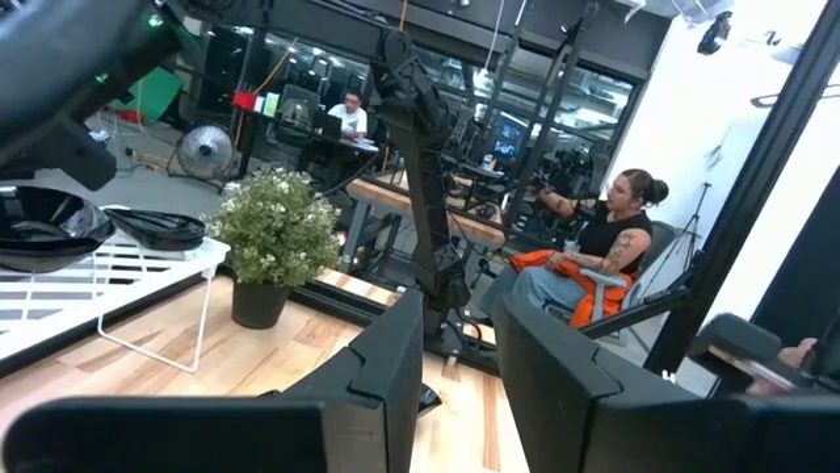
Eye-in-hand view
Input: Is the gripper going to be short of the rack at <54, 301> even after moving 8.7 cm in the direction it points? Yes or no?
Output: Yes.
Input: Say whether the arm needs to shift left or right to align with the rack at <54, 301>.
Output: Left, judging by the image.
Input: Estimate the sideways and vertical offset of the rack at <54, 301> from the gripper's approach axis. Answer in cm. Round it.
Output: It's 26 cm left and 8 cm down in the gripper's frame.
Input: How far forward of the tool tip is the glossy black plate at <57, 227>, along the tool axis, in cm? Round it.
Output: 21 cm along the approach axis.
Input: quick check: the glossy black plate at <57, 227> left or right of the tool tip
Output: Left!
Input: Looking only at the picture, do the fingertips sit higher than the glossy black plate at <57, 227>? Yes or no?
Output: No.
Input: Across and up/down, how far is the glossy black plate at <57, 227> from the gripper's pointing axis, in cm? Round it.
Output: Go 29 cm left and 4 cm down.
